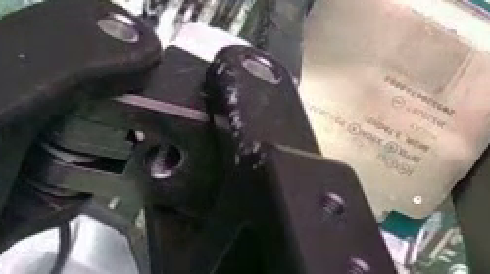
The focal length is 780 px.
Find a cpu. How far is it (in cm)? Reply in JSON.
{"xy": [404, 98], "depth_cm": 14.1}
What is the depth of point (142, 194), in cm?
11.0
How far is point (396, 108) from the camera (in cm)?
14.2
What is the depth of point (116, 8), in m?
0.108
